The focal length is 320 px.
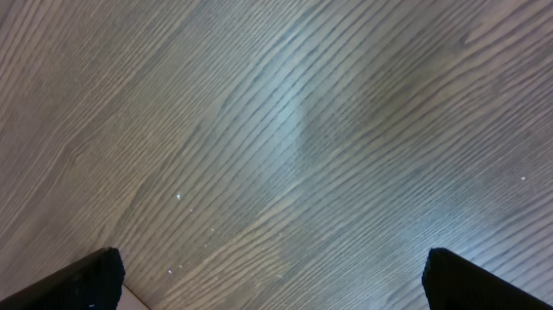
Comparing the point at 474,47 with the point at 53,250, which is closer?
the point at 474,47

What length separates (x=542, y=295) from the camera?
0.33 m

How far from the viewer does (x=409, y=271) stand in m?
0.34

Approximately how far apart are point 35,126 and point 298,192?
1.109ft

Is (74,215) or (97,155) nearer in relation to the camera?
(97,155)

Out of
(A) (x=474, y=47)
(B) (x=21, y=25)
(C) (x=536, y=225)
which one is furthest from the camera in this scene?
(B) (x=21, y=25)

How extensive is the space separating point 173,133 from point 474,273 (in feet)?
1.08

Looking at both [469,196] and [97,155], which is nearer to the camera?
[469,196]

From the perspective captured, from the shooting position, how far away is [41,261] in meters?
0.43

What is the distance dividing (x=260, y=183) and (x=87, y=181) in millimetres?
224

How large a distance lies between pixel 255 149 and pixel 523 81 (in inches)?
10.19

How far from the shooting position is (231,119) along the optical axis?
342mm

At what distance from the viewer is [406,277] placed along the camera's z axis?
1.139 feet

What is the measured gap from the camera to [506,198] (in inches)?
12.28

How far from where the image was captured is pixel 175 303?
0.41m

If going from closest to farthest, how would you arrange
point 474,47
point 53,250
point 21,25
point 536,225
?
point 474,47
point 536,225
point 21,25
point 53,250

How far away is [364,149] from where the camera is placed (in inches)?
12.78

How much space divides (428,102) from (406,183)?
0.08 metres

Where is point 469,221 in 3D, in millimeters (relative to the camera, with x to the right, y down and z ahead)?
(194, 67, 323)

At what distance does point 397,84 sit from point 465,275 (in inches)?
10.18

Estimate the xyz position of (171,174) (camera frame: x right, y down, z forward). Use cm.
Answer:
(-12.3, 2.3, 36.9)

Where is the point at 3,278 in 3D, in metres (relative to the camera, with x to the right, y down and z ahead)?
(-0.401, 0.181, 0.454)

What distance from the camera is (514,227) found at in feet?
1.04
